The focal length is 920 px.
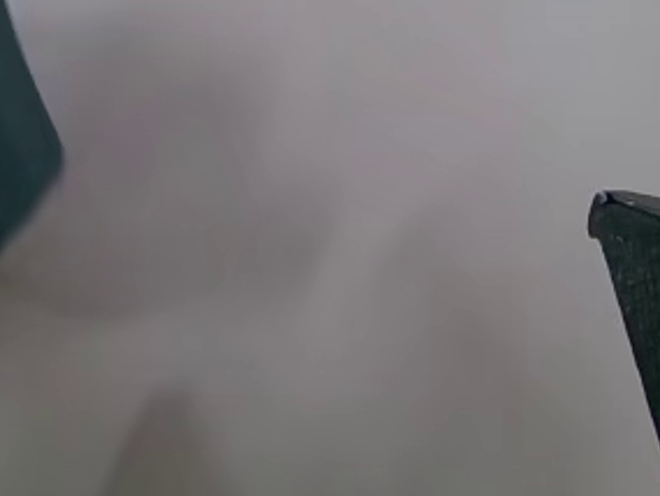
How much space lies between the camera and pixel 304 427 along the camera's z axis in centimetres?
12.5

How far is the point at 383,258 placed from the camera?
145 millimetres

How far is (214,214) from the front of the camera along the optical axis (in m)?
0.151

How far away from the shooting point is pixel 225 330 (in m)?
0.135

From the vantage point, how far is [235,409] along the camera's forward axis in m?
0.127

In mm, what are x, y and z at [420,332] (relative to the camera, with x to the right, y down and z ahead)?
(12, 12, 134)

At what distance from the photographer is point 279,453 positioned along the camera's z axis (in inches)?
4.82

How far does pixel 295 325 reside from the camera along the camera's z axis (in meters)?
0.136

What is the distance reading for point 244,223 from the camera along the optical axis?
0.150 m

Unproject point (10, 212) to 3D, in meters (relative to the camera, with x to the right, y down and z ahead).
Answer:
(-0.047, -0.005, 0.129)

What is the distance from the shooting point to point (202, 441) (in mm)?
123

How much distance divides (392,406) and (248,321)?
0.025 meters

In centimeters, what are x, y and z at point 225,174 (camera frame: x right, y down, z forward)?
(-1.8, -1.3, 15.8)
